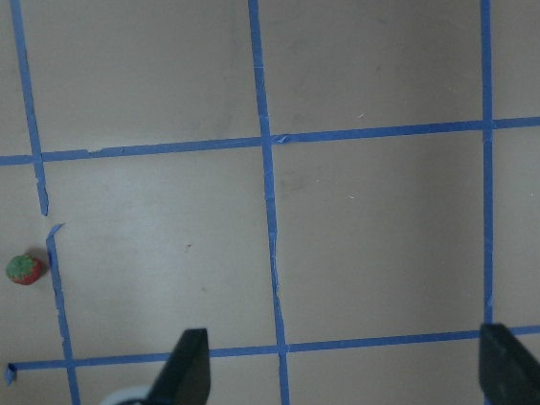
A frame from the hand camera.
Taken left-right from the claw, the small red strawberry is located 31 cm left.
To be level with the small red strawberry, the gripper must still advance 29 cm.
